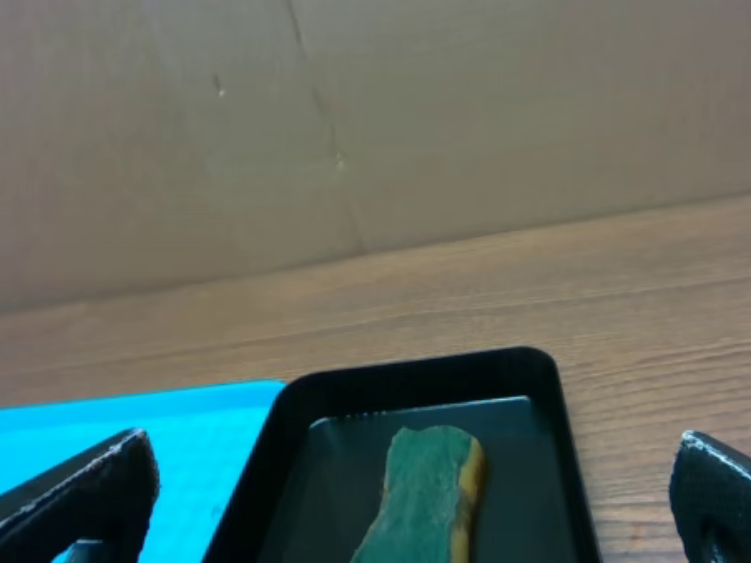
fingertips—the tray @ [303, 507] distance (millimeters)? Answer: 263mm
Is the gripper going to be short of the sponge even after moving 200mm in the direction it points? Answer: no
what sideways move puts the gripper in line with the sponge (millimeters)? Answer: right: 13mm
